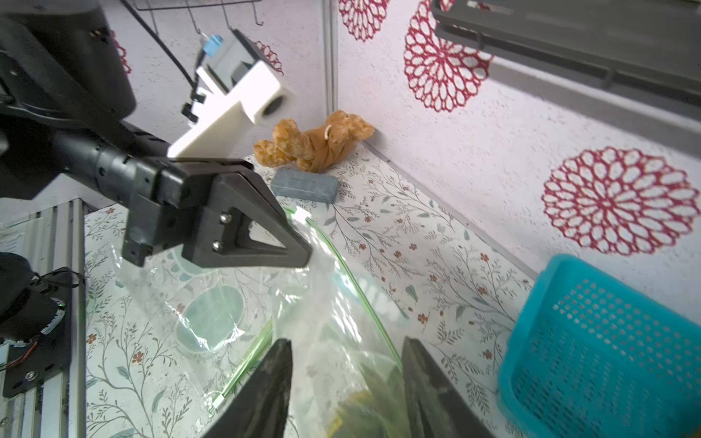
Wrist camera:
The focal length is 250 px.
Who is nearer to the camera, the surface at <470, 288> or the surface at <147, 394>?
The surface at <147, 394> is closest.
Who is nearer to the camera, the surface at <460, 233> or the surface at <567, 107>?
The surface at <567, 107> is closest.
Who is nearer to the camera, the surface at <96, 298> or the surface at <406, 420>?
The surface at <406, 420> is closest.
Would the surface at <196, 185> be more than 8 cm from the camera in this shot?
Yes
